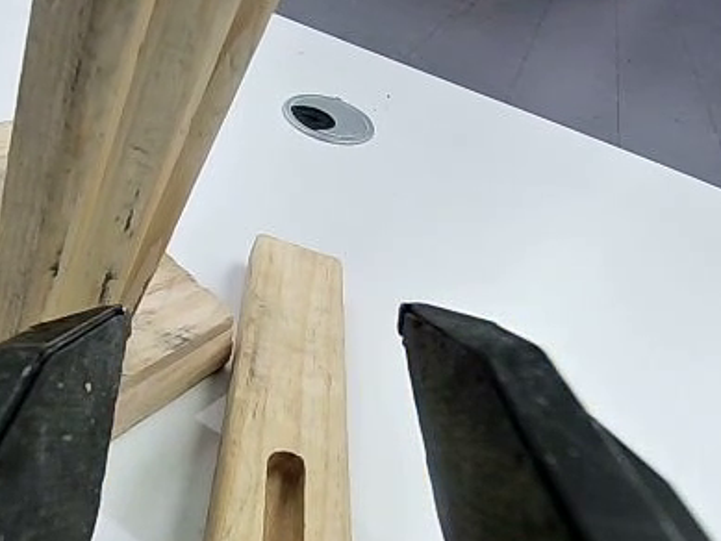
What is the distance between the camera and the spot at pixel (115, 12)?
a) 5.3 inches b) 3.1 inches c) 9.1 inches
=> b
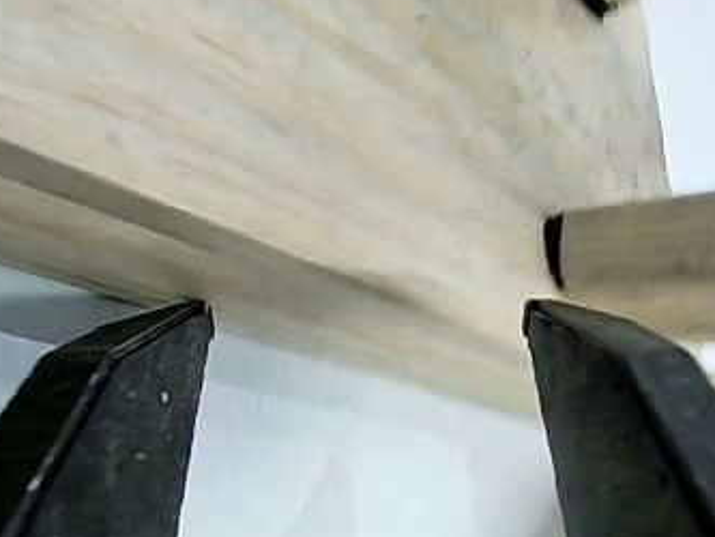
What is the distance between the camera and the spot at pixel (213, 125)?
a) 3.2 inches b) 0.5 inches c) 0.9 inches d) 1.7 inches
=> a
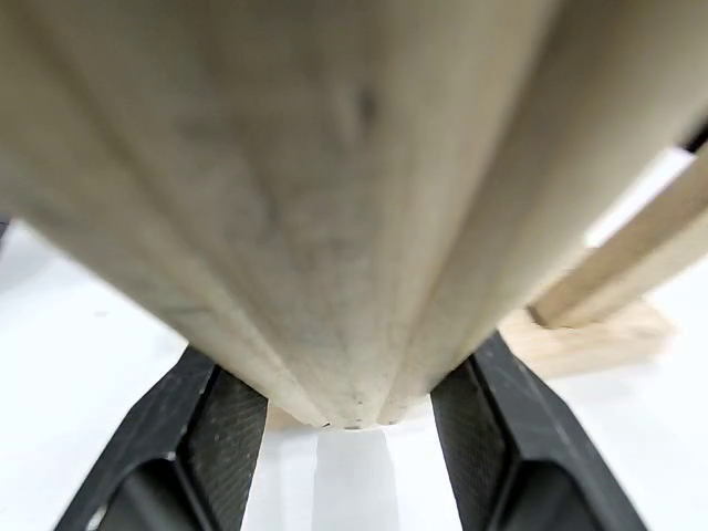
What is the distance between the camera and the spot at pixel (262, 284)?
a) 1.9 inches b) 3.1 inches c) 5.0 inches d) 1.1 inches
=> a
